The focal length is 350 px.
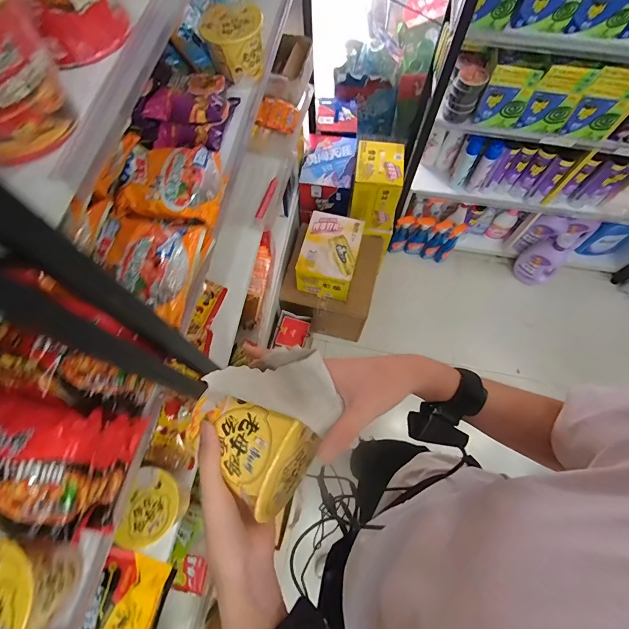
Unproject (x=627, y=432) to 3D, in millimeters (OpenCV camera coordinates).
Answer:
(254, 96, 282)

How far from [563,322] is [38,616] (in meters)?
2.212

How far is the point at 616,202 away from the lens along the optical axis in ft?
4.288

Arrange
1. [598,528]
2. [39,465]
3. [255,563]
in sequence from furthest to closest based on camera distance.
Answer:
[39,465]
[255,563]
[598,528]

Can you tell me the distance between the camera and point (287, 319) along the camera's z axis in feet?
4.628

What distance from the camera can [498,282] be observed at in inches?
72.85

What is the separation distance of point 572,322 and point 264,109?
6.014 ft

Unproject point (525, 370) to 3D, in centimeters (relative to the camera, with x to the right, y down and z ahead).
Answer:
(121.2, 31.9, 198.8)

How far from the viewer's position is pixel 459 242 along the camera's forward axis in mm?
1795

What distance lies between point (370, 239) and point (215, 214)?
3.406 ft

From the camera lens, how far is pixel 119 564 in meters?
0.697

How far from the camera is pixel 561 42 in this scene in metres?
0.905

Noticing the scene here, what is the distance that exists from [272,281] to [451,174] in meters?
0.907

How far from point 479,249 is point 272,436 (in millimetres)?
1772

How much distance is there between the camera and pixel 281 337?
1.391 metres

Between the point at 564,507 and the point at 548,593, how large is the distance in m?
0.070

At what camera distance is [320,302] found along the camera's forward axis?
1393 millimetres

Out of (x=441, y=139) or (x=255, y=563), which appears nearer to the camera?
(x=255, y=563)

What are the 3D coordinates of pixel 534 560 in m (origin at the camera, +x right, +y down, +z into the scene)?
(0.159, 0.178, 0.251)

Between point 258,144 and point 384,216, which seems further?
point 384,216

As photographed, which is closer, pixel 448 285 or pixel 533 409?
pixel 533 409

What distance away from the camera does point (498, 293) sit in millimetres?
1877

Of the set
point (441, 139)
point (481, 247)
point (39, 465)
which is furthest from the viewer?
point (481, 247)
